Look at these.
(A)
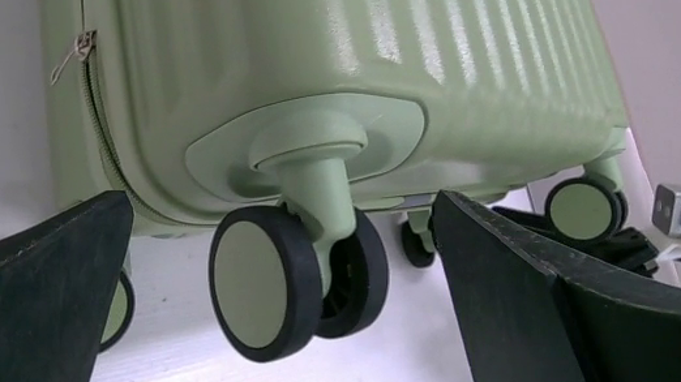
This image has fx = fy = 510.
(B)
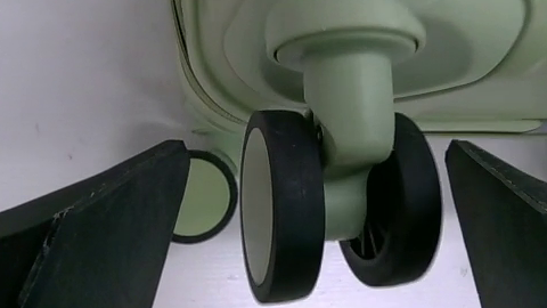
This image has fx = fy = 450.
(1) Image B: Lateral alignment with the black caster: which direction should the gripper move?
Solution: right
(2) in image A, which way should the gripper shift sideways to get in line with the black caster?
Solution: left
